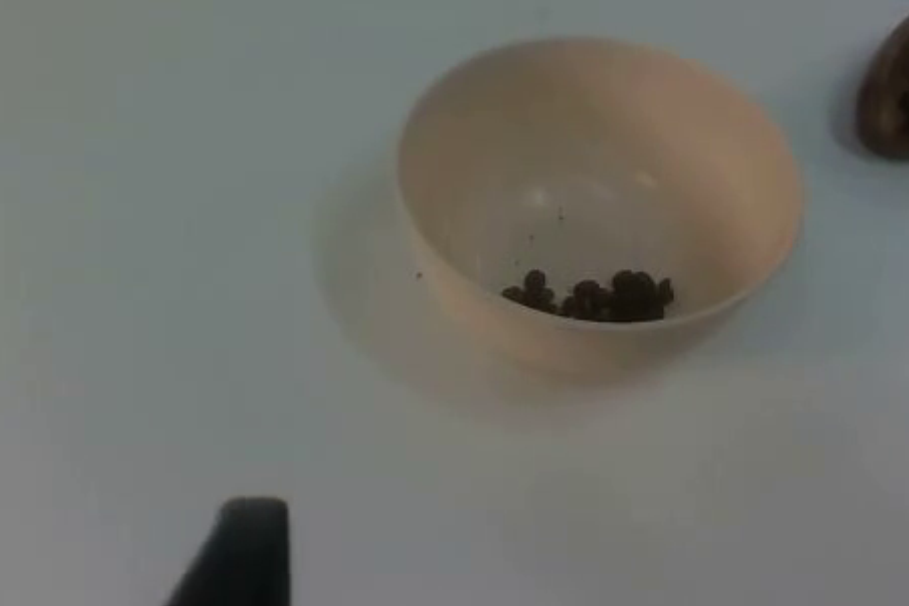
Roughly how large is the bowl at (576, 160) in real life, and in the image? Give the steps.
True size ≈ 14.1 cm
Edge pixels: (403, 205), (803, 205)
Size in pixels = 803 - 403 = 400 px
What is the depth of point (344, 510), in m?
0.44
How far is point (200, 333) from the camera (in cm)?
48.8
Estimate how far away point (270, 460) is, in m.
0.45
